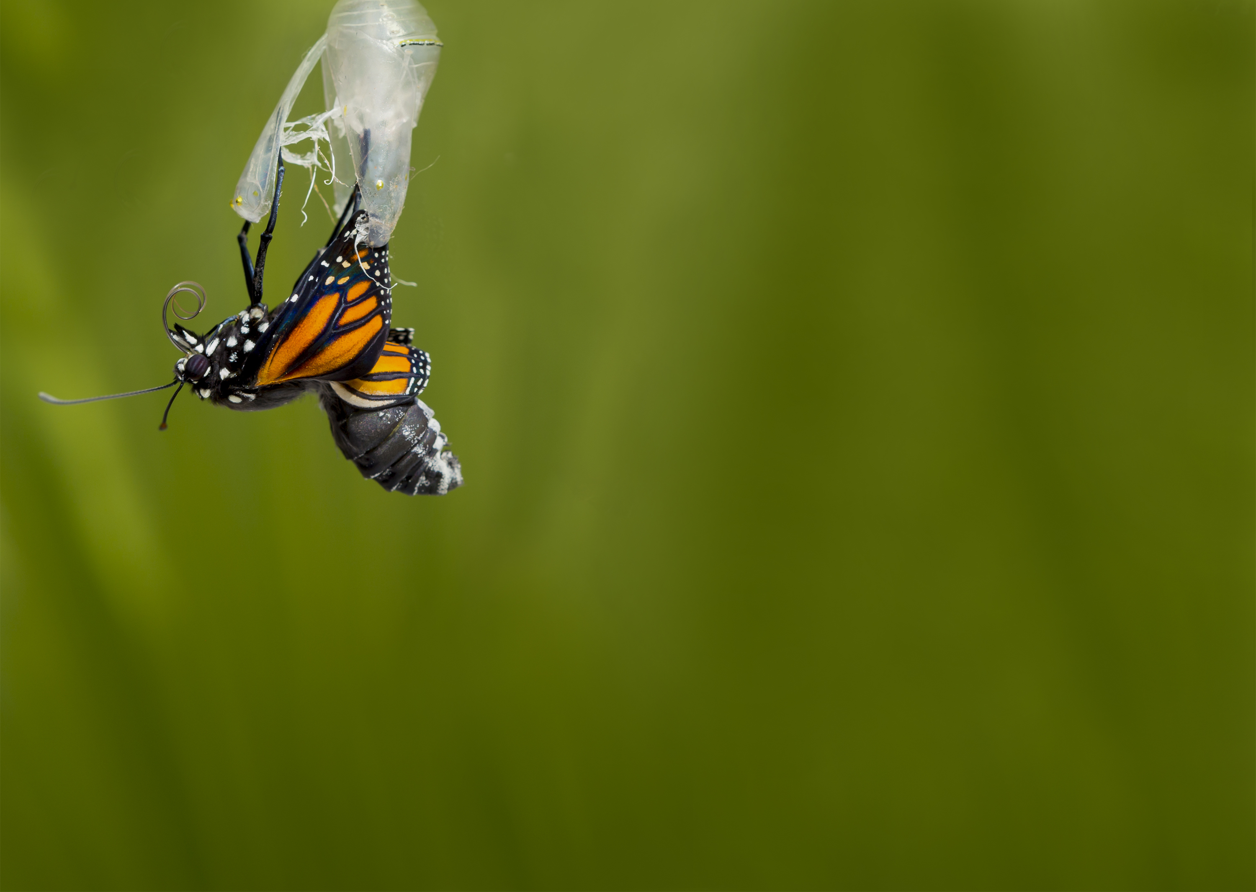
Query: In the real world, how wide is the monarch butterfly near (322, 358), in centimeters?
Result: 2.1 centimeters or so.
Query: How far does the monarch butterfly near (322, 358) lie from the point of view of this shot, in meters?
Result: 0.114 meters or so.
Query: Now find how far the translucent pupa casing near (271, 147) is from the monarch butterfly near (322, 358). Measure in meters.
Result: It's about 0.021 meters.
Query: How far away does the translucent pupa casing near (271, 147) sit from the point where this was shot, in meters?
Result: It's 0.107 meters away.
